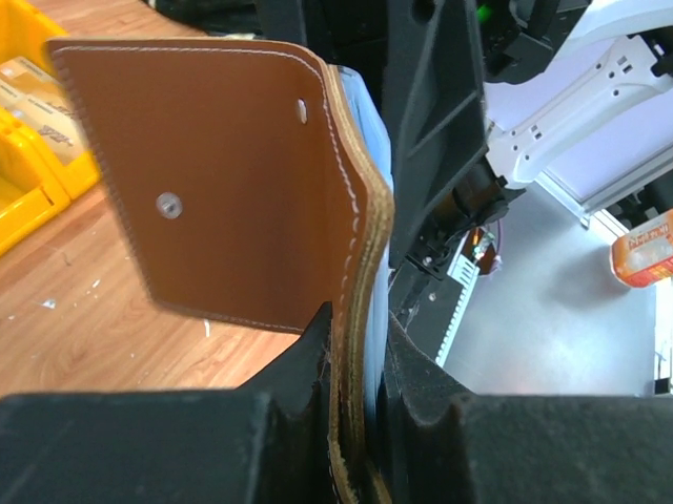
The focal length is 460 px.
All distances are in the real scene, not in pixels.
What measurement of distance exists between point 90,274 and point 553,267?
2.220 feet

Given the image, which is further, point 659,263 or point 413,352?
point 659,263

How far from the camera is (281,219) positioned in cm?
14.5

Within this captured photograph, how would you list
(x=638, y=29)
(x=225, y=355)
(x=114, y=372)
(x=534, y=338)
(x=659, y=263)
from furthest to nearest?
(x=659, y=263) > (x=534, y=338) > (x=225, y=355) > (x=114, y=372) > (x=638, y=29)

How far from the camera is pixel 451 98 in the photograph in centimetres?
17.1

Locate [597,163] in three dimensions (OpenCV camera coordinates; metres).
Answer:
(0.483, -0.164, 0.808)

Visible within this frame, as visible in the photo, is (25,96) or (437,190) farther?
(25,96)

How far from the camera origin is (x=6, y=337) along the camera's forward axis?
0.40 m

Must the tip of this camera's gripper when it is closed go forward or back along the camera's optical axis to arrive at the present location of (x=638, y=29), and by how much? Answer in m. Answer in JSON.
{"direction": "forward", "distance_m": 0.173}

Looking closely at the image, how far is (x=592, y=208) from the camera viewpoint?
85.8 centimetres

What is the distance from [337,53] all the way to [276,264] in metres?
0.09

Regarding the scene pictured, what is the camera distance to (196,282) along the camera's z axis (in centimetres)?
17.8

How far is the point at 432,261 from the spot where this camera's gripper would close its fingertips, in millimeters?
494

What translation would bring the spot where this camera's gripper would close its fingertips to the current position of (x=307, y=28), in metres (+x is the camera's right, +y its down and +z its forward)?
(-0.019, -0.099, 0.013)

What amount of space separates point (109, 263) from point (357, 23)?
1.250 ft

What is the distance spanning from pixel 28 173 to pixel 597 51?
30.89 inches

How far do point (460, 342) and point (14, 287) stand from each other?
49.3cm

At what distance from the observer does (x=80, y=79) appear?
13.6cm

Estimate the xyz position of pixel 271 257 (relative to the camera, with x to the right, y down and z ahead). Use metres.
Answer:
(-0.022, 0.002, 0.156)

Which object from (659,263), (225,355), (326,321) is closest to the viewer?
(326,321)

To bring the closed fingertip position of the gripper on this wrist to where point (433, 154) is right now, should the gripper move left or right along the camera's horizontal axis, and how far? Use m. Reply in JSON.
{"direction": "right", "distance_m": 0.027}

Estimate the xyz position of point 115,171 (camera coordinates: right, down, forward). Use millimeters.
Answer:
(-72, -26, 153)

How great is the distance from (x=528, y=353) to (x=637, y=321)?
1.013 ft

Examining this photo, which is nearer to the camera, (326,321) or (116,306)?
(326,321)

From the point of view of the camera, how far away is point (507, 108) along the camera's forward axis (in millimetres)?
838

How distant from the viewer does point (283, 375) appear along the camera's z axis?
0.09 m

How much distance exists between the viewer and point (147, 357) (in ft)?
1.43
